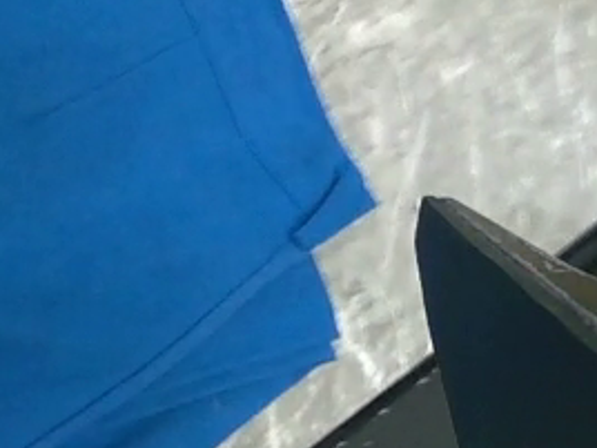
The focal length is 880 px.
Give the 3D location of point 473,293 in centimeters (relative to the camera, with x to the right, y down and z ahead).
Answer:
(2.3, 0.9, 12.3)

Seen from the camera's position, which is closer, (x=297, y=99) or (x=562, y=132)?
(x=297, y=99)

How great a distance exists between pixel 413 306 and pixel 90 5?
0.243 meters

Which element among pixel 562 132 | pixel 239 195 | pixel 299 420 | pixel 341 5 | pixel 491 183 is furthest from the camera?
pixel 562 132

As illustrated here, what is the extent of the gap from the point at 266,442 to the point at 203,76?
0.176 m

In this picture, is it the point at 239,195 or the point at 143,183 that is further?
the point at 239,195

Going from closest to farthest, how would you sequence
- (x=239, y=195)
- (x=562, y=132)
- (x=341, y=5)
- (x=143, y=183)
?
1. (x=143, y=183)
2. (x=239, y=195)
3. (x=341, y=5)
4. (x=562, y=132)

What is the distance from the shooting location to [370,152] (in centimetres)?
47.7

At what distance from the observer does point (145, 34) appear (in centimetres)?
36.5

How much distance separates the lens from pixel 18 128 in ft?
1.090

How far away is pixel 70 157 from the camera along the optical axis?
34.5 centimetres

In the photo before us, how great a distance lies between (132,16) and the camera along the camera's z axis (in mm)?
361

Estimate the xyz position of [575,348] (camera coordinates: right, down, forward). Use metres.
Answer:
(0.027, 0.012, 0.091)

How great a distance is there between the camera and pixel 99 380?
35.0 cm

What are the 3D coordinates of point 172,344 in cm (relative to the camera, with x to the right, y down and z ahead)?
(-5.3, 5.0, 36.9)

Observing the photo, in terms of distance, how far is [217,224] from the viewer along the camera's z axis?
1.255 feet

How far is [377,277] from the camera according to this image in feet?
1.560

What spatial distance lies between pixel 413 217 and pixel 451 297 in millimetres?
361

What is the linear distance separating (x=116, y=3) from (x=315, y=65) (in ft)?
0.433

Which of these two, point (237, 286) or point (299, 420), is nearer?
point (237, 286)

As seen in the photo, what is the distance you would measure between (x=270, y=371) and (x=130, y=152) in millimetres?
122

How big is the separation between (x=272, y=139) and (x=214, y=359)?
102 millimetres

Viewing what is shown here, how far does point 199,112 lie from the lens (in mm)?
380
